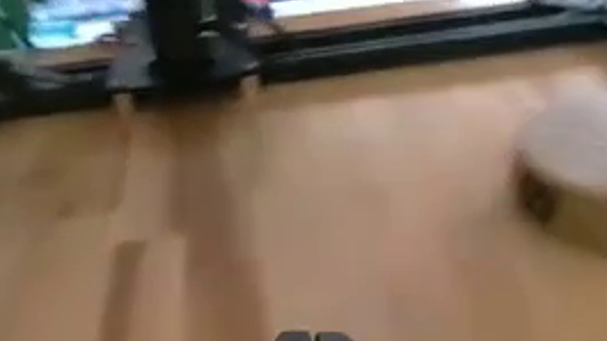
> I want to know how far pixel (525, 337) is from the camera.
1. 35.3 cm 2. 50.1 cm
1.
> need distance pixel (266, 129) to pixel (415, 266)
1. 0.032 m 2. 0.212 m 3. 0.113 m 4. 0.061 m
2.
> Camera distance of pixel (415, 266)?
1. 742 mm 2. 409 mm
2.
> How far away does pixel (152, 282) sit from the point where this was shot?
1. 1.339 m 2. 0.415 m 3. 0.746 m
2.
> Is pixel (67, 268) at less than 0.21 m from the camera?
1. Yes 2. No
2.
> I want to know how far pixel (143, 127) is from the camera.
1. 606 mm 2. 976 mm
1.
